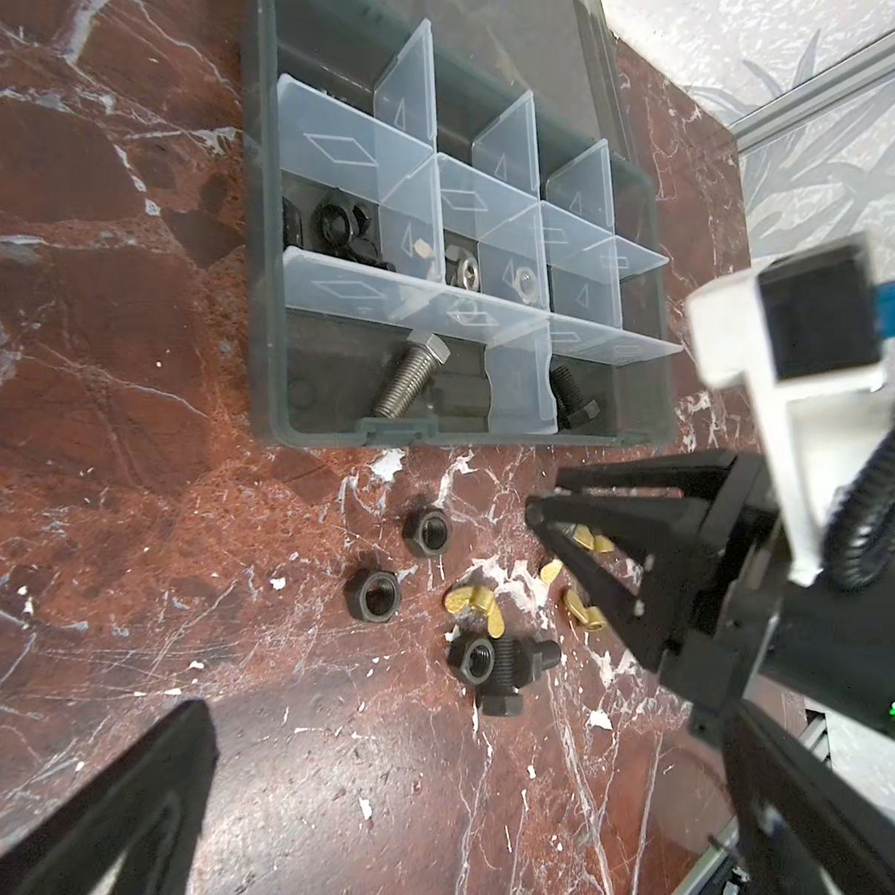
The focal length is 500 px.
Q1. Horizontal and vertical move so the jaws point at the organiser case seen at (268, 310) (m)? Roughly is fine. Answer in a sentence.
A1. The lateral and vertical move bringing the gripper in line with the organiser case seen at (268, 310) is 0.08 m left and 0.04 m up.

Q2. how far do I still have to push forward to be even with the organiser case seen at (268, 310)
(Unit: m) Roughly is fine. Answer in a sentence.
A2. The approach-axis offset between the TCP and the organiser case seen at (268, 310) is 0.13 m.

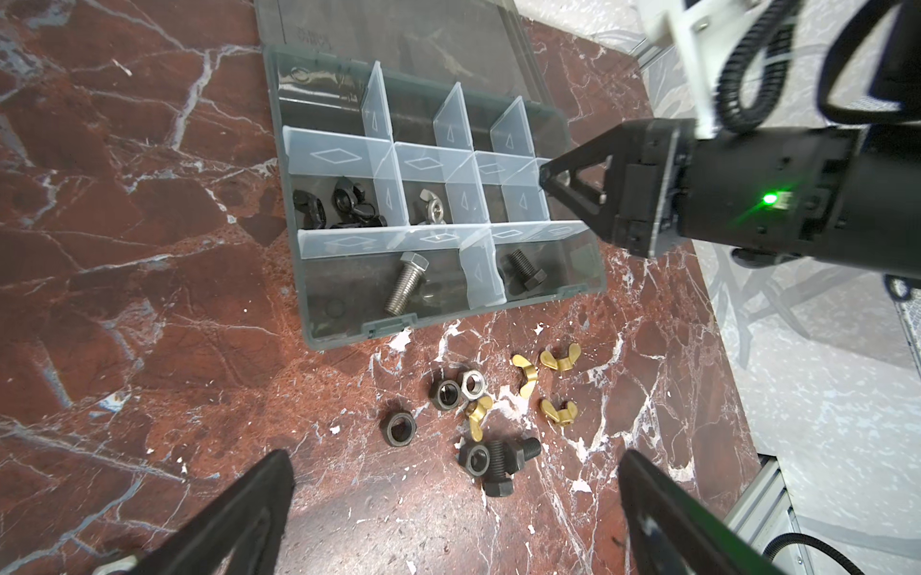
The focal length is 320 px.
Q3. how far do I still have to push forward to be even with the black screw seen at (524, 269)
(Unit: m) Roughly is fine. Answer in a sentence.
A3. The approach-axis offset between the TCP and the black screw seen at (524, 269) is 0.25 m.

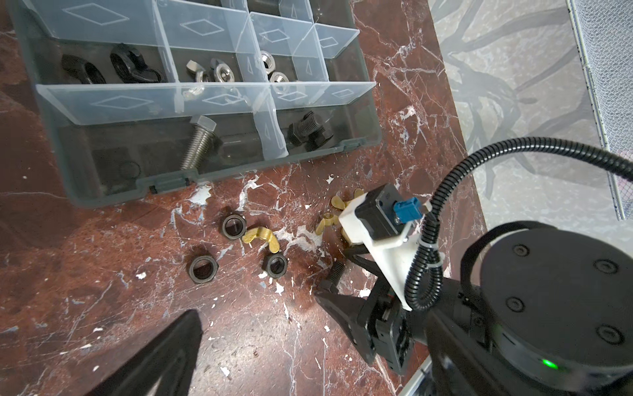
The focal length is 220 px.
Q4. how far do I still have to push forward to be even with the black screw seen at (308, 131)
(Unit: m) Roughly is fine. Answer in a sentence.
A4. The approach-axis offset between the TCP and the black screw seen at (308, 131) is 0.20 m.

